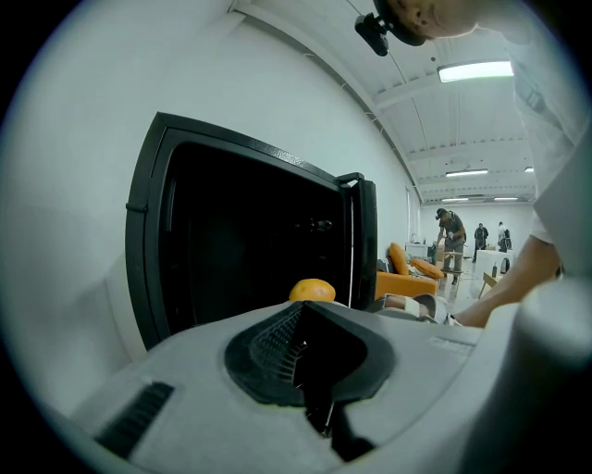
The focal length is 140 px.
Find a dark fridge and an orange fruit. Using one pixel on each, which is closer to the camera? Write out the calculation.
Dark fridge: pixel (241, 242), depth ≈ 46.1 cm
Orange fruit: pixel (312, 292), depth ≈ 24.2 cm
Compare the depths: 24.2 < 46.1
Answer: orange fruit
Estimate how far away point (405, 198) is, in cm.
262.6
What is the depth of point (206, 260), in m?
0.389
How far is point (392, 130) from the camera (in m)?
1.830
